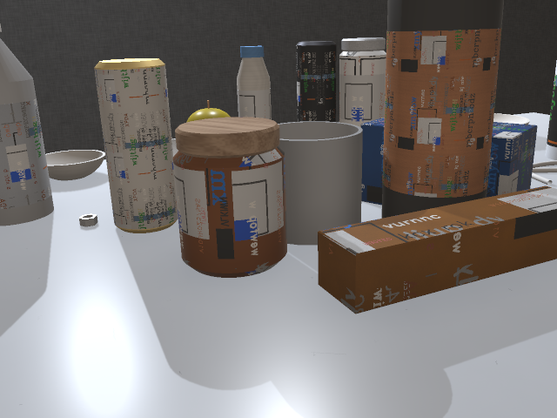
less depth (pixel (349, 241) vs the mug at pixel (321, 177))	Pixel (349, 241)
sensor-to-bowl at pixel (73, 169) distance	0.601 m
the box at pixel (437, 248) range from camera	0.330 m
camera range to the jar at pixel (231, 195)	0.345 m
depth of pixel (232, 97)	3.427 m
